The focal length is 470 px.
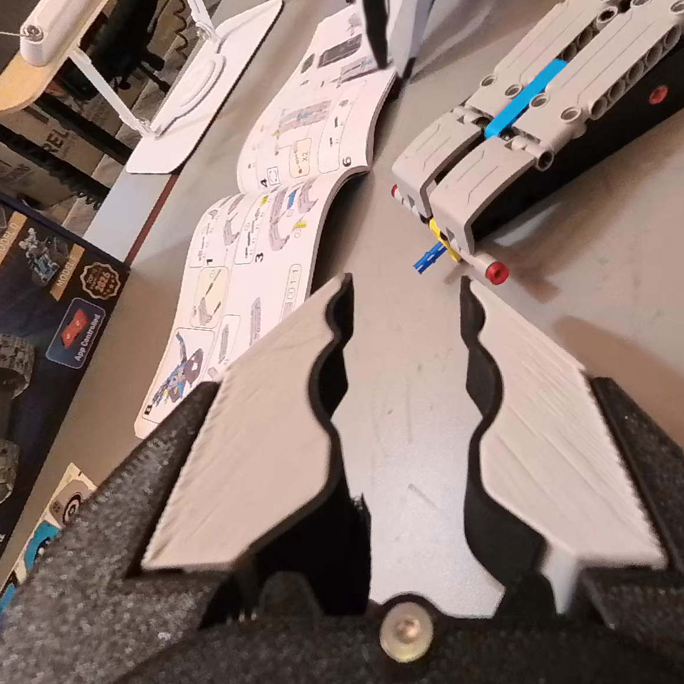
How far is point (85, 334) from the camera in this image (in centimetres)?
41.8

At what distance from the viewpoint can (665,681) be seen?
4.4cm

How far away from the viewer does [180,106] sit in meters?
0.544

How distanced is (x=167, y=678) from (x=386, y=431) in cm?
14.3

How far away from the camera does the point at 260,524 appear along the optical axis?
0.070 m

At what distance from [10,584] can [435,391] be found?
32.1cm

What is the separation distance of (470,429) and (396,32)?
0.730 feet

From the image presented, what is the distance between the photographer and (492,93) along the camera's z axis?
0.576 ft

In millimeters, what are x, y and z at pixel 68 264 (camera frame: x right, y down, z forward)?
(-208, -63, 411)

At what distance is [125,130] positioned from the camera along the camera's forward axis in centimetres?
337.8

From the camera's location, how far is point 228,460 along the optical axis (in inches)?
3.18

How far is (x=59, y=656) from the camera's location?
0.196 ft

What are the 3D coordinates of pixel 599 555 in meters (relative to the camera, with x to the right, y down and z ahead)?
(0.035, 0.029, 0.059)

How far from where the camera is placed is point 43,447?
0.392 meters

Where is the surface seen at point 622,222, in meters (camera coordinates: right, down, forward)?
(0.102, -0.043, 0.155)
